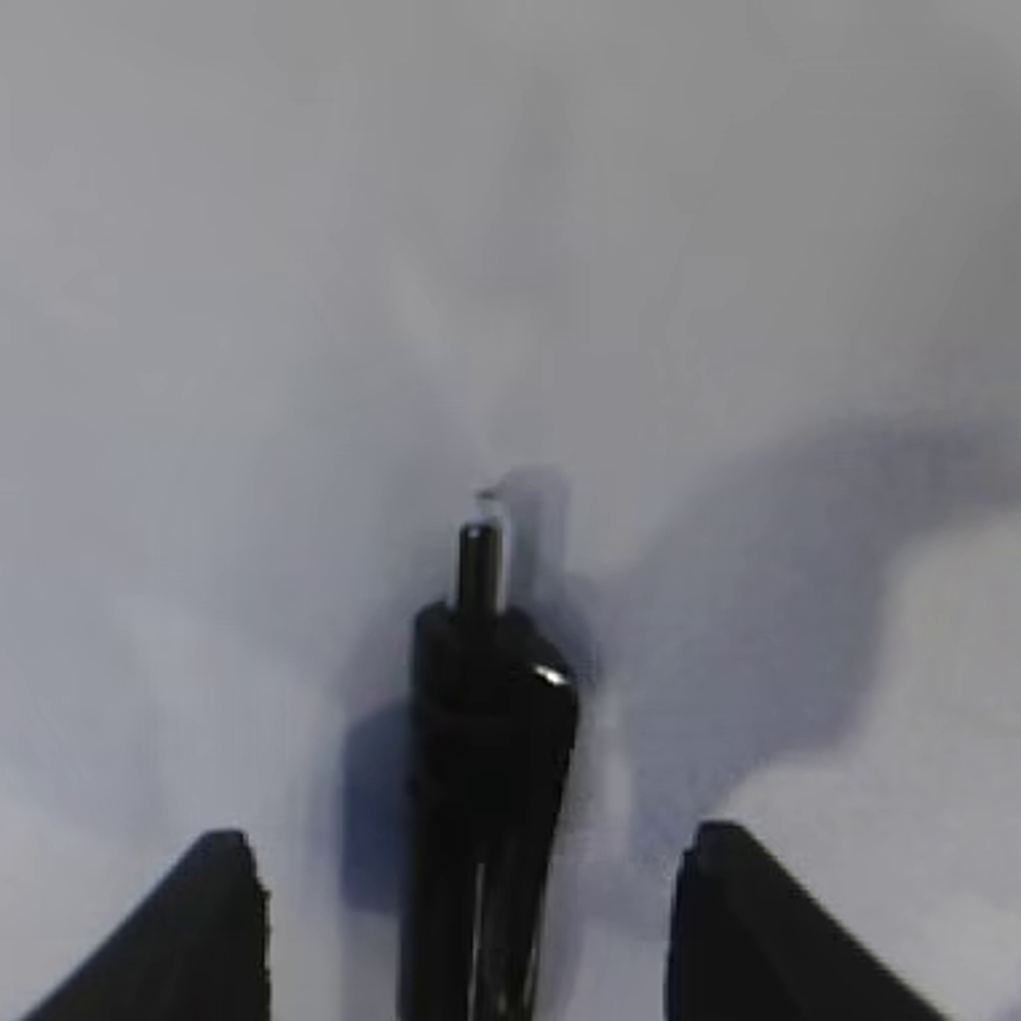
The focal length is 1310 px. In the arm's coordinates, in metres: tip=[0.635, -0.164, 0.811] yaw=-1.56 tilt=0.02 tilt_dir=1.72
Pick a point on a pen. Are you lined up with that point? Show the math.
Pen: at (495, 701)
Where the gripper would land: (460, 842)
Gap right in the picture ~ 0.003 m
Gap up in the picture ~ 0.014 m
Picture right, in the arm's axes = (cos(yaw), sin(yaw)) = (cos(-1.56), sin(-1.56)) = (0.011, -1.000)
Picture up, in the arm's axes = (-sin(yaw), cos(yaw)) = (1.000, 0.011)
Move = gap right * picture right + gap up * picture up = 0.003 * (0.011, -1.000) + 0.014 * (1.000, 0.011) = (0.014, -0.003) m
Goal = tip + move = (0.635, -0.164) + (0.014, -0.003) = (0.649, -0.167) m
Distance to move = sqrt(0.014**2 + (-0.003)**2) = 0.014 m
Lined up (within 0.02 m)? 0.014 < 0.02, so yes
